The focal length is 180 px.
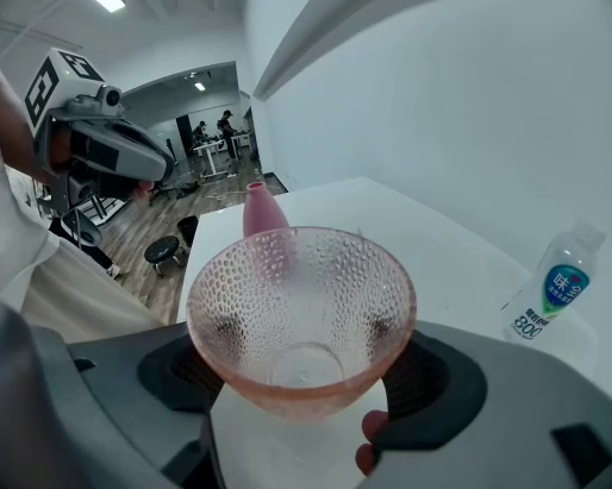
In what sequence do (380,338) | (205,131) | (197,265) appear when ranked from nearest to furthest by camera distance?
1. (380,338)
2. (197,265)
3. (205,131)

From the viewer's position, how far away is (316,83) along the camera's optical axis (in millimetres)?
845

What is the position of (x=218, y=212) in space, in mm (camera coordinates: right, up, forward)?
(-274, 98, 525)

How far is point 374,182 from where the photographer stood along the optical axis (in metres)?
0.603

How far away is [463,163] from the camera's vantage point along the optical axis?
328 mm

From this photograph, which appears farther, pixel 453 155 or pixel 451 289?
pixel 453 155

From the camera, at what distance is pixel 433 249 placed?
31.4 centimetres

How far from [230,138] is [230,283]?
5214mm

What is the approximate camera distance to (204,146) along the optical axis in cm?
346.9

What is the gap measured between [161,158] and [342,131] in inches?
34.06

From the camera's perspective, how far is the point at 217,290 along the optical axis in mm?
78

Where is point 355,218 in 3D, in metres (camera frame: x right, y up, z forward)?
(0.121, 0.063, 0.430)

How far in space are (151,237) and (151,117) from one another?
4.007m

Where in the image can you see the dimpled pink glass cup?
(300, 301)

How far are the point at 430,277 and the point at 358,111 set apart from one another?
0.696m

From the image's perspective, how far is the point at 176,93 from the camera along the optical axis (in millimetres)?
3182

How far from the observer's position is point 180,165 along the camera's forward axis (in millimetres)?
4129

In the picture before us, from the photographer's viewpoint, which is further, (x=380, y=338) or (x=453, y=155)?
(x=453, y=155)
